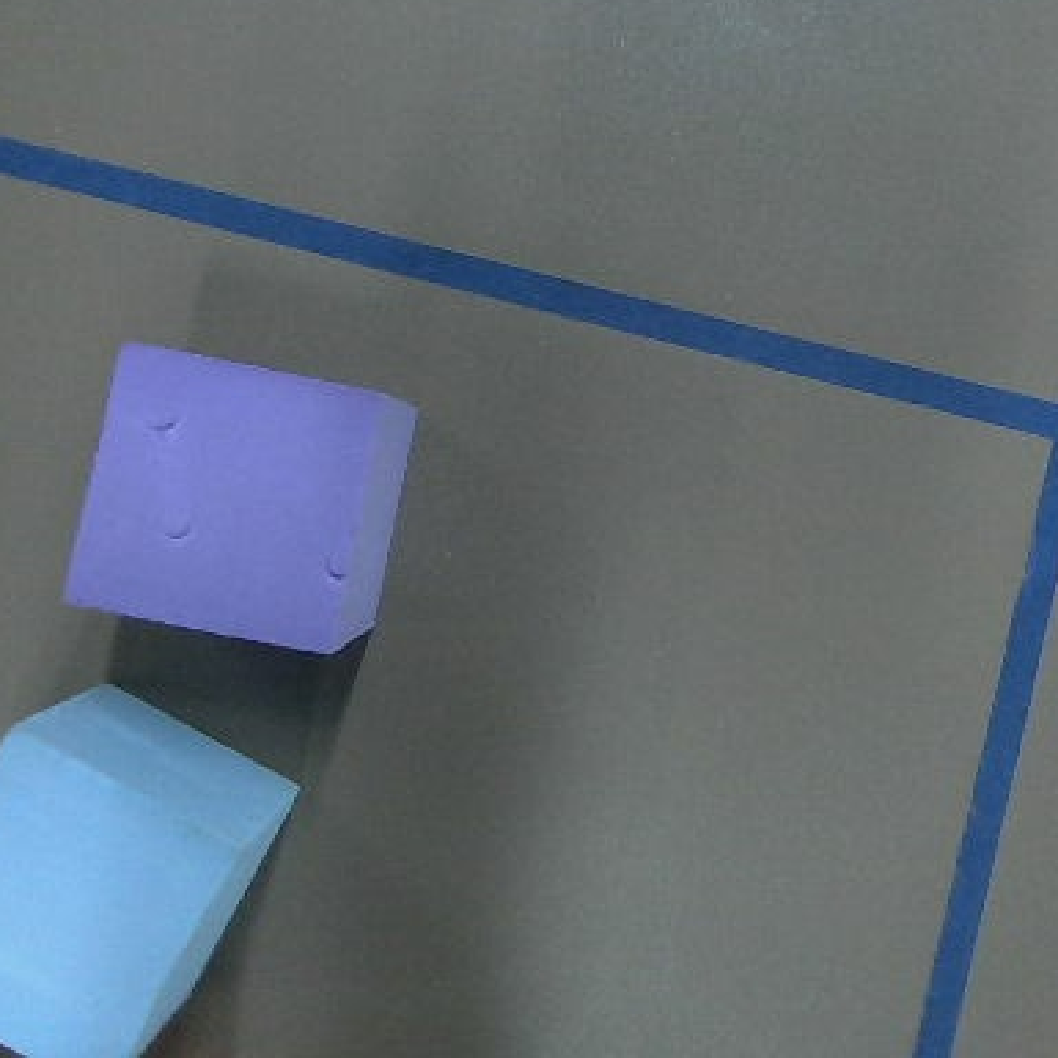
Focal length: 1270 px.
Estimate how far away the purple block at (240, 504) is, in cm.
28.4
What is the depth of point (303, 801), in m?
0.340
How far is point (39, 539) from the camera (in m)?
0.342
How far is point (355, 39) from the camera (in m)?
0.355
